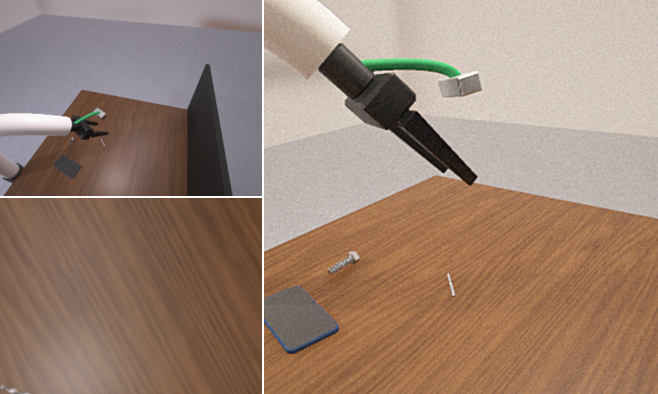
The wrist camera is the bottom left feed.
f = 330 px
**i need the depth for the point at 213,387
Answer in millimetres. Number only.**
295

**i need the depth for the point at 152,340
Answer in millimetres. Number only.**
297

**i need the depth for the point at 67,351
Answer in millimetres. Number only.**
285

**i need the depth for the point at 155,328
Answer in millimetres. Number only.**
300

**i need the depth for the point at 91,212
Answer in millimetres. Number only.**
318

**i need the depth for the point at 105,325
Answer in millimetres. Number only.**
295

